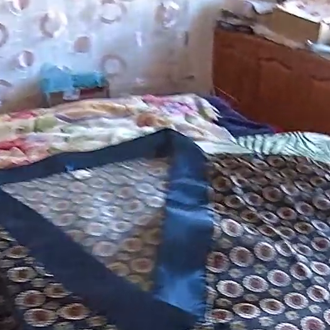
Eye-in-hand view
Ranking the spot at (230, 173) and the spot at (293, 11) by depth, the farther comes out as the spot at (293, 11).
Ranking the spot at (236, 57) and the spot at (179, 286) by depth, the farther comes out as the spot at (236, 57).
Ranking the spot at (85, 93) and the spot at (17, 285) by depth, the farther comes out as the spot at (85, 93).
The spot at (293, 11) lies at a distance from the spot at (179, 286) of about 1.9m.
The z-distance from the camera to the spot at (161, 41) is 2.1m.
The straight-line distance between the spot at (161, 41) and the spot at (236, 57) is 0.4m.
